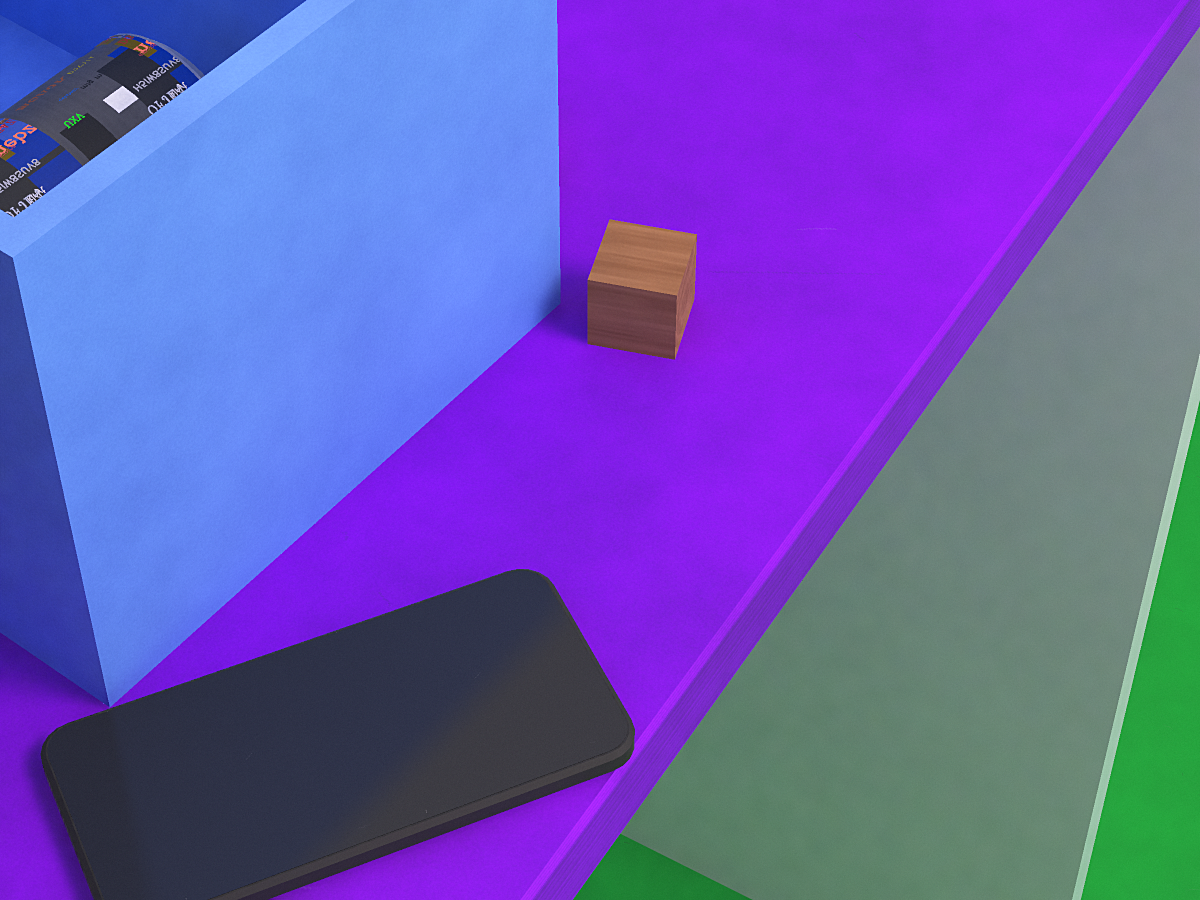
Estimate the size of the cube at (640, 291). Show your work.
Real size: about 3.9 cm
Opposite edges: (630, 351), (652, 227)
Size in the image = sqrt((652 - 630)^2 + (351 - 227)^2) = 126 px
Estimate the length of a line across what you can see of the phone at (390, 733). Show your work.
Real size: about 14.9 cm
Opposite edges: (72, 844), (598, 662)
Size in the image = sqrt((598 - 72)^2 + (844 - 662)^2) = 557 px
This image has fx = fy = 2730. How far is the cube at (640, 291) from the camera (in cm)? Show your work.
Depth = focal length * real size / size in the image = 2730 * 3.9 / 126 = 84.5 cm
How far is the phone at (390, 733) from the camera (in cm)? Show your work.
Depth = focal length * real size / size in the image = 2730 * 14.9 / 557 = 73.0 cm
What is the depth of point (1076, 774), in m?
1.44
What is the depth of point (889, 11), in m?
0.96
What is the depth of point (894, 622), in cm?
144.2
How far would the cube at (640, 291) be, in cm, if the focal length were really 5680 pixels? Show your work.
Depth = focal length * real size / size in the image = 5680 * 3.9 / 126 = 175.8 cm
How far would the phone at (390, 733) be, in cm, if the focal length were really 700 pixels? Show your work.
Depth = focal length * real size / size in the image = 700 * 14.9 / 557 = 18.7 cm
